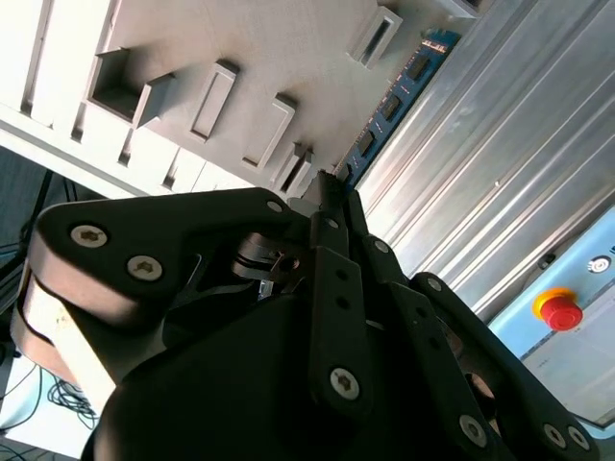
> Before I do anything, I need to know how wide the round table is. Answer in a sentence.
There isn't a round table in this view.
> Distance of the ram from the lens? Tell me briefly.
Around 6.0 in.
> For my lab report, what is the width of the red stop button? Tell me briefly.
Around 1.3 in across.
